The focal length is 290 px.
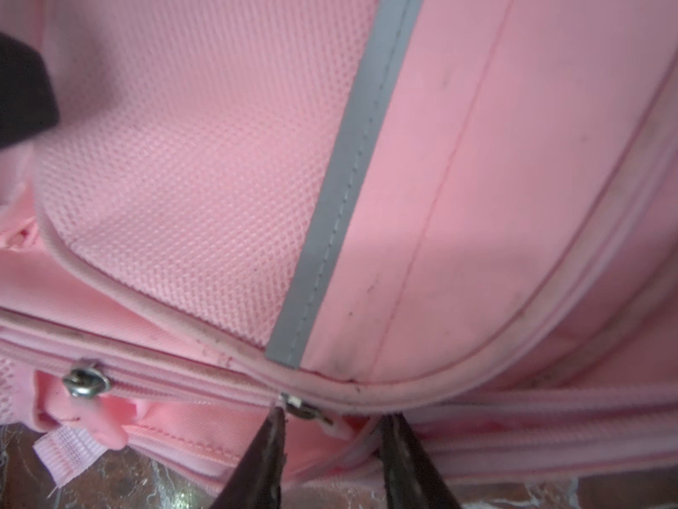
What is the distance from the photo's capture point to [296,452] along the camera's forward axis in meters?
0.093

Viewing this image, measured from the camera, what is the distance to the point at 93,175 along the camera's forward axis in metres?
0.075

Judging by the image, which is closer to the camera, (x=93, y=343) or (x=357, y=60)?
(x=357, y=60)

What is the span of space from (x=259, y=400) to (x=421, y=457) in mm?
48

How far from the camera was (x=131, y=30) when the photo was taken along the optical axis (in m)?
0.068

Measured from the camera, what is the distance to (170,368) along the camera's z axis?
86 millimetres

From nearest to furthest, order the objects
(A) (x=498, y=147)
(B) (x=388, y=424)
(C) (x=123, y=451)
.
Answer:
1. (A) (x=498, y=147)
2. (B) (x=388, y=424)
3. (C) (x=123, y=451)

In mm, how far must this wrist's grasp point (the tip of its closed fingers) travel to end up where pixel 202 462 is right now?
61

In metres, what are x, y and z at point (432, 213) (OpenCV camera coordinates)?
(0.022, -0.009, 0.069)

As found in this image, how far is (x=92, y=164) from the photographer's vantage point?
0.075 metres

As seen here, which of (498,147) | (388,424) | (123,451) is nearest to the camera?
(498,147)

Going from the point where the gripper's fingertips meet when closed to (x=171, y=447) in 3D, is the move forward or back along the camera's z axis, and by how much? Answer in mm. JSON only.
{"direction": "forward", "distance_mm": 18}

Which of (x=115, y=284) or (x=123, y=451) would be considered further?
(x=123, y=451)

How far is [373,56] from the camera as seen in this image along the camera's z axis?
0.065 metres

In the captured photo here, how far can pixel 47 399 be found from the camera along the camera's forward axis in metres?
0.115

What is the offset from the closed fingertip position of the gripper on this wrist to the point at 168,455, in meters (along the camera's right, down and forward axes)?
(-0.068, 0.026, 0.020)

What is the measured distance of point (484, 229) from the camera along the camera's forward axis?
66 millimetres

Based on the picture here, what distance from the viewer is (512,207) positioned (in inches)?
2.53

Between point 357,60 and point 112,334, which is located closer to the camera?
point 357,60

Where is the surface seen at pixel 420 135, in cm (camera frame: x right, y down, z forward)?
(1.9, -2.5, 6.6)

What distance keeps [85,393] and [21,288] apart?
0.123ft

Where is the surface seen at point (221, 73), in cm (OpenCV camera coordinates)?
(-2.9, -4.2, 7.0)

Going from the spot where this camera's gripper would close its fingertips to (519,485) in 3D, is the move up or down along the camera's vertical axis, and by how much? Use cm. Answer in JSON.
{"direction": "down", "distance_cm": 3.4}

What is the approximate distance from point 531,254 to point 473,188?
1.9 centimetres

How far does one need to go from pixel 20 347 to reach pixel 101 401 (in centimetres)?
3.2

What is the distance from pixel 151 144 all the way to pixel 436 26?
0.073 meters

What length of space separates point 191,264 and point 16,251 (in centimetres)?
6.8
